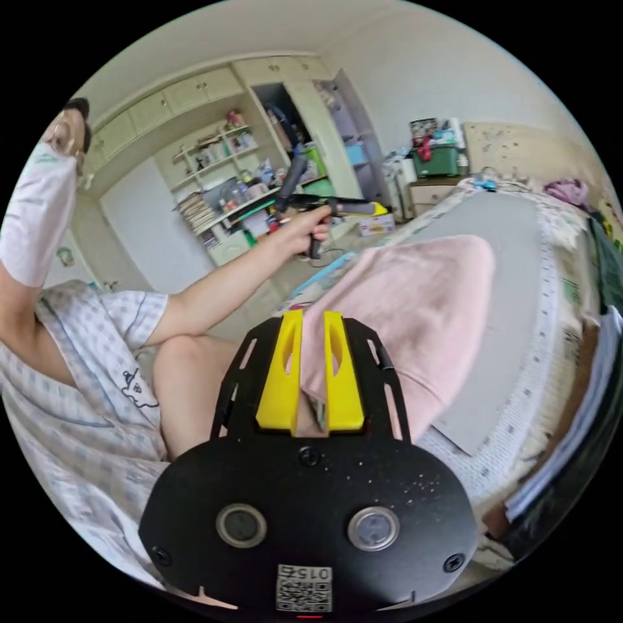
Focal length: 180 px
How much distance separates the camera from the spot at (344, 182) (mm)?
1795 mm
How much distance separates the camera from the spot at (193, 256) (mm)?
1782 mm
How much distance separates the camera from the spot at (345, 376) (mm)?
74 mm
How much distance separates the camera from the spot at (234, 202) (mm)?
1530 mm
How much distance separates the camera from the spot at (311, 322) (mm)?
345 mm
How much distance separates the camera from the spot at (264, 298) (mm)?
1715 mm
